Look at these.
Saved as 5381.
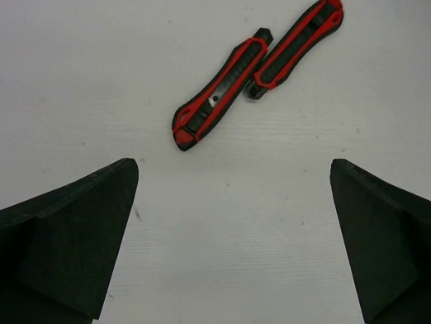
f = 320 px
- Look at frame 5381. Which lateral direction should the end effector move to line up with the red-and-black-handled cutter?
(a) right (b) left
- a
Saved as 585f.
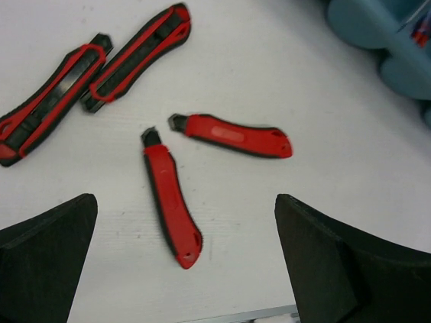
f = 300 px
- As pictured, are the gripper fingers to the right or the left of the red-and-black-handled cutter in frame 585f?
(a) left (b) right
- b
